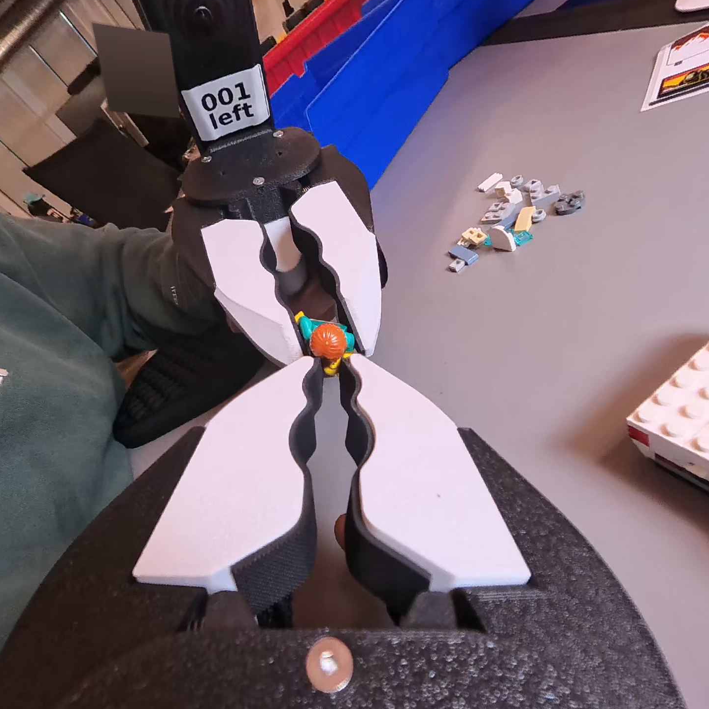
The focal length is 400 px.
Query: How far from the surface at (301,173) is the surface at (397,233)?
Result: 164 mm.
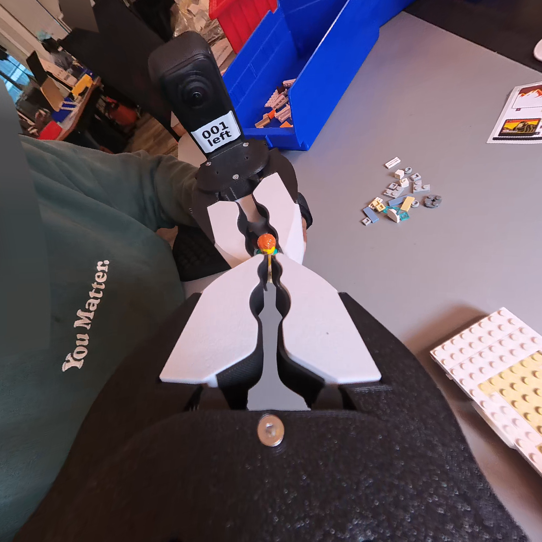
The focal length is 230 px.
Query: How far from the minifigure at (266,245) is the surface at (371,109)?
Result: 354 mm.
